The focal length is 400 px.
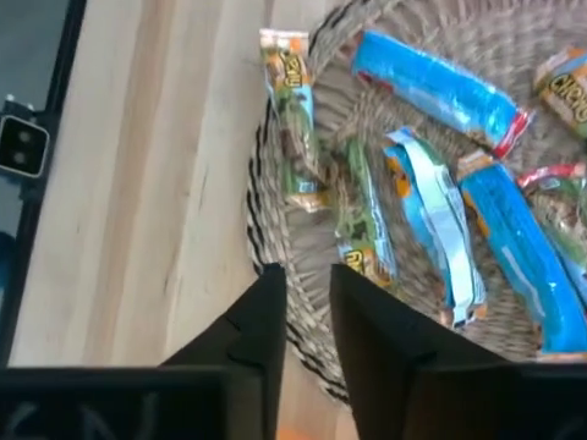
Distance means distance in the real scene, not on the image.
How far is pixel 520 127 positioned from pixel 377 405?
0.802ft

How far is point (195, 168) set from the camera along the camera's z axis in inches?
12.43

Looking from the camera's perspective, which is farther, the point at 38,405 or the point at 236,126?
the point at 236,126

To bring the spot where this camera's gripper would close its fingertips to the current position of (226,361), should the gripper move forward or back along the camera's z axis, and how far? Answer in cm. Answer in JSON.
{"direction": "back", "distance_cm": 5.1}

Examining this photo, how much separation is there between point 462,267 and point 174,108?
251mm

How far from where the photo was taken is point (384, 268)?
0.841ft

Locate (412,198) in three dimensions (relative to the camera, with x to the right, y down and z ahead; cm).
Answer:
(7.6, -1.4, 25.9)

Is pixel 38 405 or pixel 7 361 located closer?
pixel 38 405

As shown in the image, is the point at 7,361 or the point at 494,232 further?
the point at 7,361

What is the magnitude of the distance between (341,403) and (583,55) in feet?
0.87

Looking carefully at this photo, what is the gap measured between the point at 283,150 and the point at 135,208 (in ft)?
0.45

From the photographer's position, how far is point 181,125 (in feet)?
1.07

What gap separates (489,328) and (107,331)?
0.28 metres

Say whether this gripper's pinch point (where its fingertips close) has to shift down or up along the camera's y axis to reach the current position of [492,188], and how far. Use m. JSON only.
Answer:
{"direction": "up", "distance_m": 0.037}

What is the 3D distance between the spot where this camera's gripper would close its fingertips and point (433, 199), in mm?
170

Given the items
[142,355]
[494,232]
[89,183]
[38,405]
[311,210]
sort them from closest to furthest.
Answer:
[38,405] < [494,232] < [311,210] < [142,355] < [89,183]

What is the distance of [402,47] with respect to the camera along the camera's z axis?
10.48 inches

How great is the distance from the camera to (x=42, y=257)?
332 millimetres

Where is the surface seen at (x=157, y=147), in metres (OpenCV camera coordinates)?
(-0.114, -0.061, 0.326)

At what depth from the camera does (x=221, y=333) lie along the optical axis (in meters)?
0.07

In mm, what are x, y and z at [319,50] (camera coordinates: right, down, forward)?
(20, -130, 305)

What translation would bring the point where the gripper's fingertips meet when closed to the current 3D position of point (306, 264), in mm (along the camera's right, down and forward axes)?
(3, 14, 173)

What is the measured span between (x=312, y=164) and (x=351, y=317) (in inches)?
7.58

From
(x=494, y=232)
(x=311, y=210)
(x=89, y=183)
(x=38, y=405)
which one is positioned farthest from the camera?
(x=89, y=183)

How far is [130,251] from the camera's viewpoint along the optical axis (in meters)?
0.32

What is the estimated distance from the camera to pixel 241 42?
0.33 m

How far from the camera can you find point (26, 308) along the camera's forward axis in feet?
1.07
